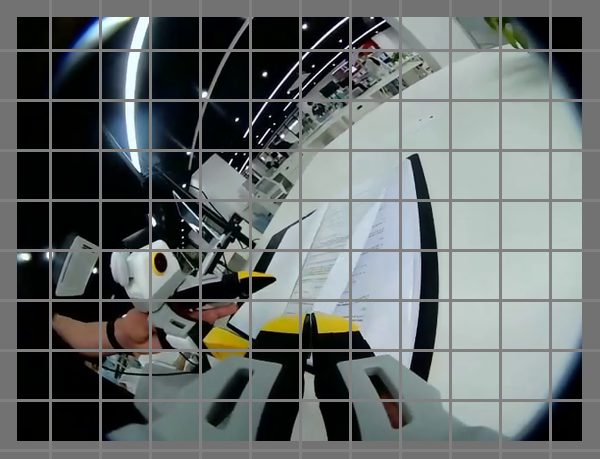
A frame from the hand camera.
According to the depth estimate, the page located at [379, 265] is 17.3 cm from the camera.
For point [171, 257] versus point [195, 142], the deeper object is point [195, 142].
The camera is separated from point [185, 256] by 130.4 cm.
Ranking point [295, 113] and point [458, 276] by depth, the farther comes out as point [295, 113].
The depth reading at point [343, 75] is 340.0 cm.
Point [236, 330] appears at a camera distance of 35.2 cm.
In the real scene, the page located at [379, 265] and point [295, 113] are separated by 607.8 cm, point to point.
